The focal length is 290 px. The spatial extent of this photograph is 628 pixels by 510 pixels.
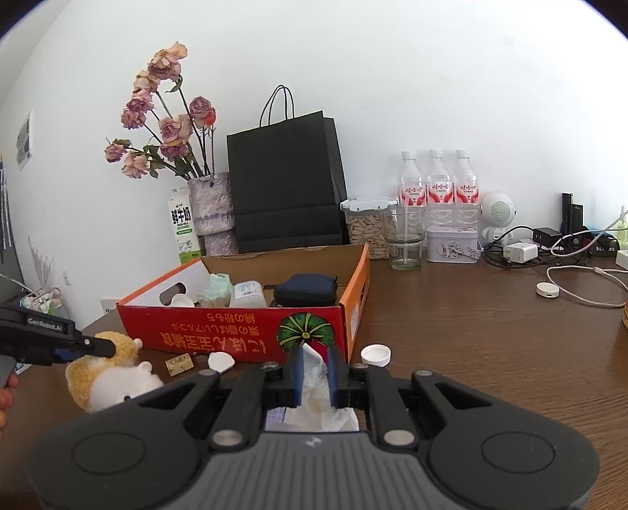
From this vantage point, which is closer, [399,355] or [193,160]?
[399,355]

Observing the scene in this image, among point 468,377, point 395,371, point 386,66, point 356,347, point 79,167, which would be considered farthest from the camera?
point 79,167

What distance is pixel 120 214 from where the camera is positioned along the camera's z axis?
0.947 m

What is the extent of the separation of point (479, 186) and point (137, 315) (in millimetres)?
724

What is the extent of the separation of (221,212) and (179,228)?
0.164 meters

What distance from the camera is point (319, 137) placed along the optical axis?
1.781ft

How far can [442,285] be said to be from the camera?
44.1 centimetres

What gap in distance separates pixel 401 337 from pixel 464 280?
207 mm

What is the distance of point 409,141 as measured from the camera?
0.598 m

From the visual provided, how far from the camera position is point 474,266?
0.502 m

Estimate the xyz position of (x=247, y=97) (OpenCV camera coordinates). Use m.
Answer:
(-0.180, -0.503, 0.660)

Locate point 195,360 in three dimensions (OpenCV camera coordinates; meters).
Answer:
(-0.147, 0.096, 0.332)

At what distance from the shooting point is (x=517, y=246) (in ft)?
1.594

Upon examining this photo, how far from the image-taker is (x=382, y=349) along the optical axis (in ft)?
0.959

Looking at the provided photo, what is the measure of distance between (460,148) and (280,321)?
0.585 meters

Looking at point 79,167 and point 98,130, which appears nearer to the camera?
point 98,130

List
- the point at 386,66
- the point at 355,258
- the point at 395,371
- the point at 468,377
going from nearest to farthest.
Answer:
1. the point at 468,377
2. the point at 395,371
3. the point at 355,258
4. the point at 386,66

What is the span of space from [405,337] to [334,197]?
35.7 cm

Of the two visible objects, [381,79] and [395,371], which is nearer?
[395,371]

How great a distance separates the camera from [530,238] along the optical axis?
566 millimetres

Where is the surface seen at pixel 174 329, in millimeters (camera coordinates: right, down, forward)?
(-173, 57, 328)

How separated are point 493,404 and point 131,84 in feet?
4.144

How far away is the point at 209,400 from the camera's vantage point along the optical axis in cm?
7.6
